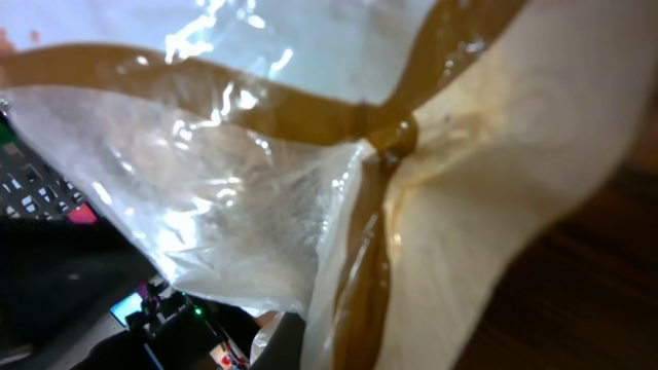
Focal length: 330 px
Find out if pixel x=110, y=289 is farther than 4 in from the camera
Yes.
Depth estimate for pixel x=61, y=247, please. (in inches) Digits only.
5.2
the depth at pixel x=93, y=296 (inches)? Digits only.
5.5
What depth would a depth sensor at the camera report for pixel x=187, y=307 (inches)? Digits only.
15.2
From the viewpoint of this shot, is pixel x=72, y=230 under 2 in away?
No.
